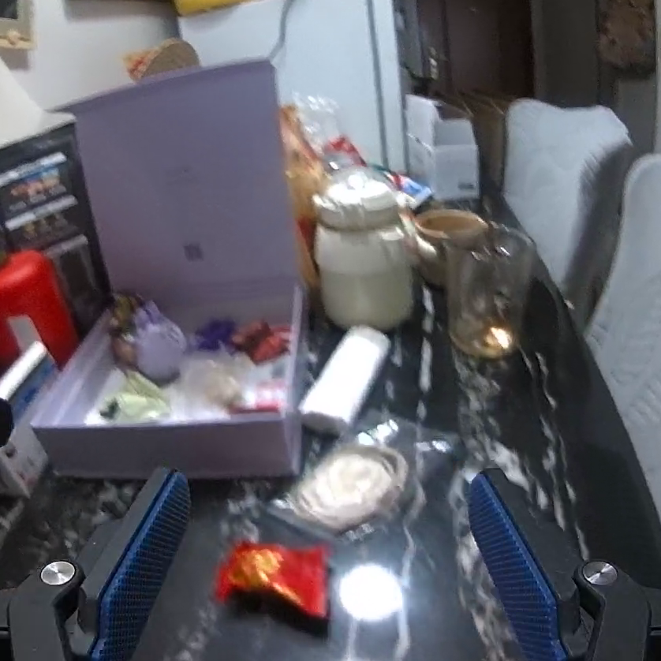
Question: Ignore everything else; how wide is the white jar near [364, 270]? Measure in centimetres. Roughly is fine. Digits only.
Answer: 10

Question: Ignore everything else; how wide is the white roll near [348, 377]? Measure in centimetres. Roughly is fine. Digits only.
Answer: 5

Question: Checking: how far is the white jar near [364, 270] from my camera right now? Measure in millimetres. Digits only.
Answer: 463

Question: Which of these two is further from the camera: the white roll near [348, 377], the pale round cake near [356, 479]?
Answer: white roll

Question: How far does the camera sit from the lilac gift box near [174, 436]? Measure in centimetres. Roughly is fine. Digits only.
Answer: 34

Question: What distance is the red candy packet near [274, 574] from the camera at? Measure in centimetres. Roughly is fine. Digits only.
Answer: 26

